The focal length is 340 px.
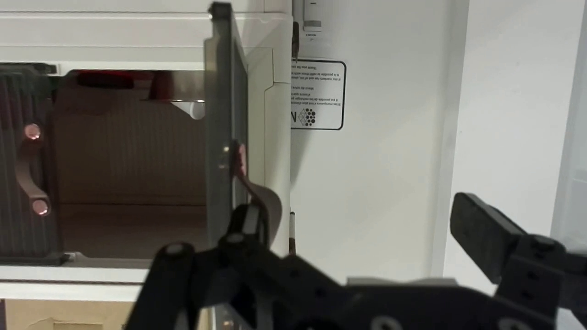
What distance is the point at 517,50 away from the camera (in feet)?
1.477

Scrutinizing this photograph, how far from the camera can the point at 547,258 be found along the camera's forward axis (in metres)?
0.107

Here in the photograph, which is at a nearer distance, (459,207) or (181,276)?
(181,276)

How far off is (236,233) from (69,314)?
361 mm

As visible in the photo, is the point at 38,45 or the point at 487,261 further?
the point at 38,45

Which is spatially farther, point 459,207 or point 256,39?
point 256,39

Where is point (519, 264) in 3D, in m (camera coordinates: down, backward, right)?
(0.028, -0.096, 0.064)

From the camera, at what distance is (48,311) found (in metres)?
0.365

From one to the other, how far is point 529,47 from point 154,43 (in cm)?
46.5

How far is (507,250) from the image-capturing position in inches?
4.84

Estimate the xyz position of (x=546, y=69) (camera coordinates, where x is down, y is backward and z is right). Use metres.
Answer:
(-0.130, -0.452, 0.338)

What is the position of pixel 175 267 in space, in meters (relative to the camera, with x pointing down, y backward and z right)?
(0.030, -0.099, -0.035)

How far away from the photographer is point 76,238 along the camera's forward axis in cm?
37.7

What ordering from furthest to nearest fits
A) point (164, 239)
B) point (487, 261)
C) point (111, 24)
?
point (164, 239)
point (111, 24)
point (487, 261)

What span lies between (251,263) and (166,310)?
2.7 cm

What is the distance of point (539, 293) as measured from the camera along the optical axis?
0.085m

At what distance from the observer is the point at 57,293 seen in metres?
0.353

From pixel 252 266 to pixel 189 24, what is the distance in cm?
27.4

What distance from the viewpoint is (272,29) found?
304 millimetres

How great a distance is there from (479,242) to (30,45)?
1.263 feet

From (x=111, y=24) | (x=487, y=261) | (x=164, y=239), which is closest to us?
(x=487, y=261)

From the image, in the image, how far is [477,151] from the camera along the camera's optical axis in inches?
18.87

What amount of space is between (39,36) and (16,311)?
0.294 metres
